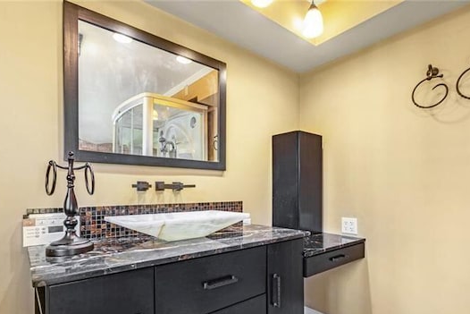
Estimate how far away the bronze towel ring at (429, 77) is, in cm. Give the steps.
Opposite edges: (439, 69), (415, 106)
Real size ≈ 27.5 cm
Apparent size = √((439 - 415)² + (106 - 69)²) = 44 px
Focal length ≈ 270 px
Distance from the camera = focal length × real size / apparent size = 270 × 27.5 / 44 = 168.8 cm
